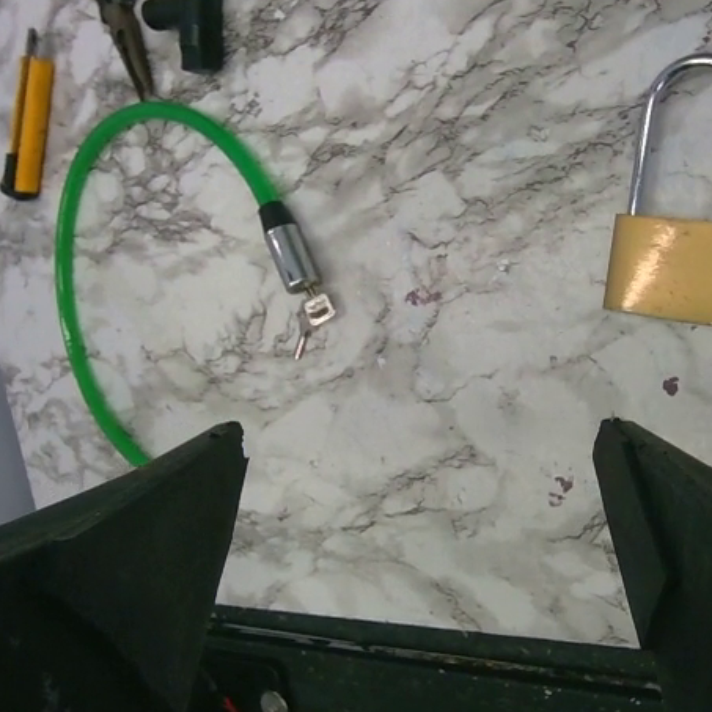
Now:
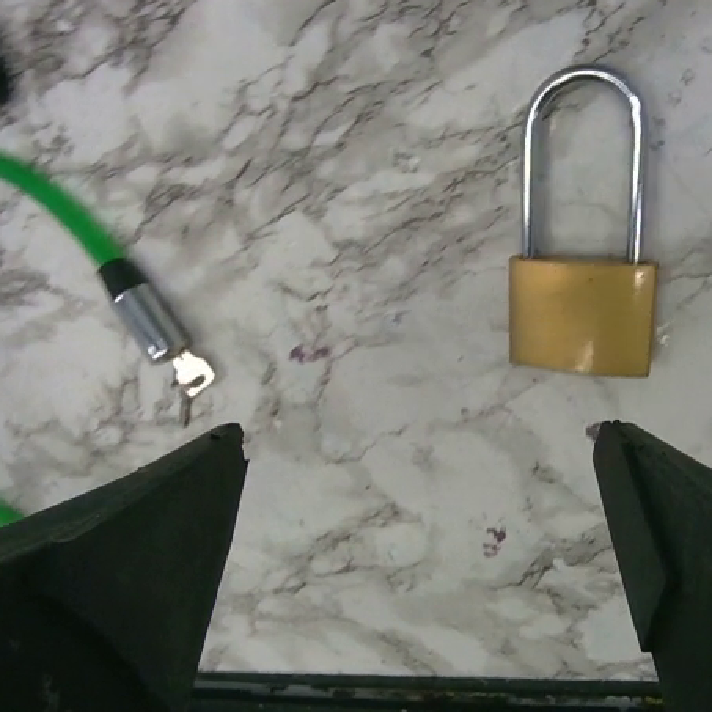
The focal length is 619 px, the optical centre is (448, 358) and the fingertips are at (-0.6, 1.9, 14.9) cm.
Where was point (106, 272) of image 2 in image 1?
[263, 212]
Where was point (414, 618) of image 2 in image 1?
[470, 567]
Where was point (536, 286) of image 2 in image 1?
[636, 239]
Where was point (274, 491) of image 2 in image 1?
[363, 426]
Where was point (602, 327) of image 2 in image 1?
[690, 279]
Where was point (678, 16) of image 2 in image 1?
out of view
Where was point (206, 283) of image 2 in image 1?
[346, 229]
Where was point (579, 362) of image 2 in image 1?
[665, 310]
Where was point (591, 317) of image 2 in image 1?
[682, 270]
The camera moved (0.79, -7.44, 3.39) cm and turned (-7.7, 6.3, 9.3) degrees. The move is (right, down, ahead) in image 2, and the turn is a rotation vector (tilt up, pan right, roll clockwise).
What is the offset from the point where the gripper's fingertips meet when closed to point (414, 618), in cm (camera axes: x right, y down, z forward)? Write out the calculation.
Same point in image 1: (470, 567)
Lens distortion: small
With the camera's turn undone = (470, 567) rotated by (7.7, -6.3, -9.3) degrees = (428, 477)
Shift in y = 477 - 618 = -141 px
Pixels from centre = 477 - 358 = 119 px
Depth = (focal length * move down - pixels from centre * move ahead) / shift = (619 * (-7.44) - 119 * 3.39) / (-141) = (-4605.36 - 403.41) / (-141) = -5008.77 / (-141) = 35.5 cm
Right of the camera: about -2.0 cm
Down from the camera: about 15.1 cm
From the fingertips = (right, down, depth) - fingertips = (-2.0, 15.1, 35.5) - (-0.6, 1.9, 14.9) = (-1.4, 13.2, 20.6) cm
If I closed now, would that point be between the fingertips? no
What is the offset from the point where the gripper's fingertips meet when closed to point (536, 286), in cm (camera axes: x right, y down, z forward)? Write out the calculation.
Same point in image 1: (636, 239)
Lens distortion: small
With the camera's turn undone = (636, 239) rotated by (7.7, -6.3, -9.3) degrees = (541, 130)
Shift in y = 130 - 286 = -156 px
Pixels from centre = 130 - 358 = -228 px
Depth = (focal length * move down - pixels from centre * move ahead) / shift = (619 * (-7.44) - (-228) * 3.39) / (-156) = (-4605.36 - (-772.92)) / (-156) = -3832.44 / (-156) = 24.6 cm
Right of the camera = (x - centre x) * depth / focal length = (536 - 448) * 24.6 / 619 = 3.5 cm
Down from the camera = (y - centre y) * depth / focal length = (286 - 358) * 24.6 / 619 = -2.9 cm
From the fingertips = (right, down, depth) - fingertips = (3.5, -2.9, 24.6) - (-0.6, 1.9, 14.9) = (4.1, -4.8, 9.7) cm
If I closed now, would that point be between the fingertips? no
